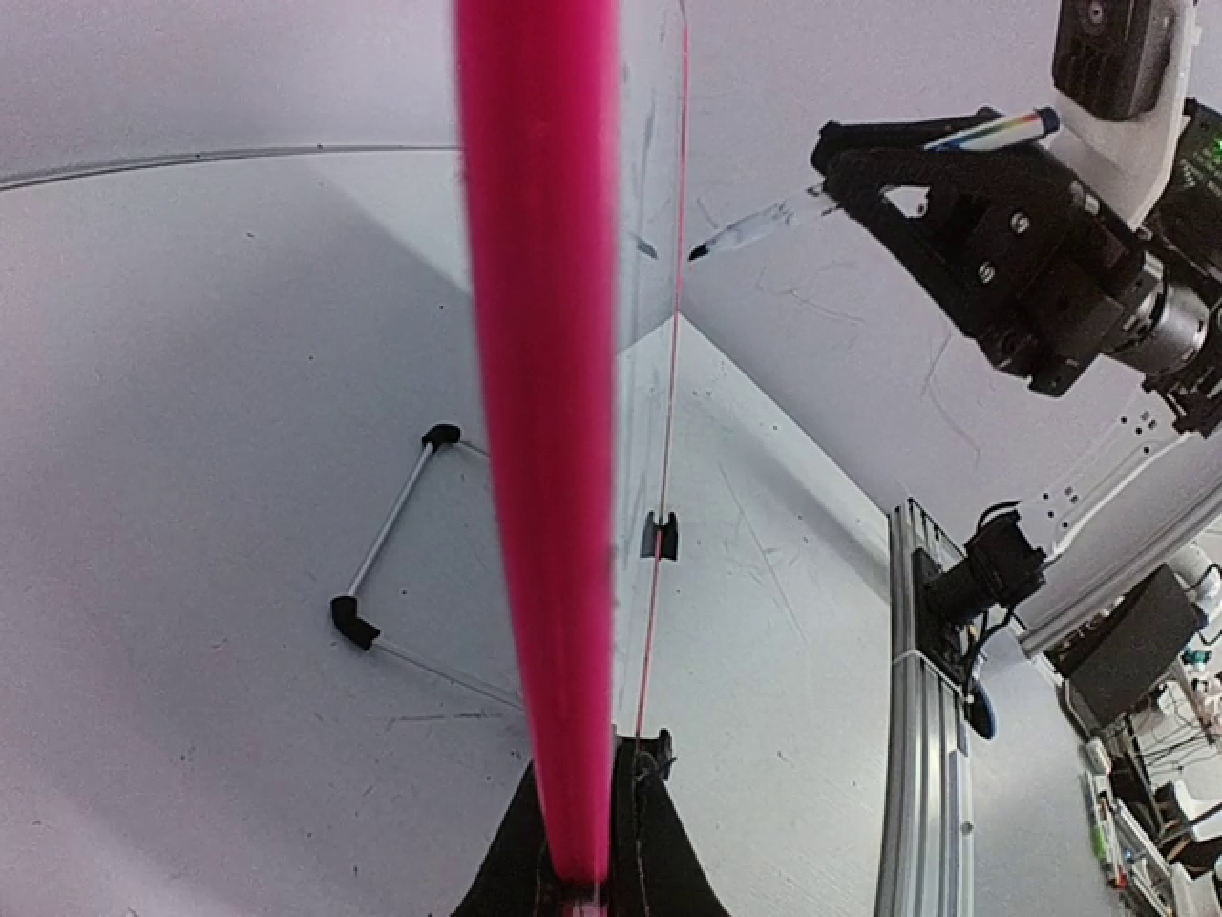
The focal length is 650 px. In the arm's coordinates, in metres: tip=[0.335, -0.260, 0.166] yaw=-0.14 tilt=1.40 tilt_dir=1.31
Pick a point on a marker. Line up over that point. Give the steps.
Marker: pixel (1007, 132)
Spot straight below the gripper: (334, 905)
Gap right in the picture ≈ 0.064 m
Gap up in the picture ≈ 0.144 m
Picture right, in the arm's axes = (cos(yaw), sin(yaw)) = (cos(-0.14), sin(-0.14)) = (0.990, -0.140)
Picture up, in the arm's axes = (-sin(yaw), cos(yaw)) = (0.140, 0.990)
Move = gap right · picture right + gap up · picture up = 0.064 · (0.990, -0.140) + 0.144 · (0.140, 0.990) = (0.084, 0.134) m
Goal = tip + move = (0.335, -0.260) + (0.084, 0.134) = (0.419, -0.126) m
Distance to move = √(0.084² + 0.134²) = 0.158 m
Lined up to begin with (within 0.02 m)? 0.158 ≥ 0.02, so no
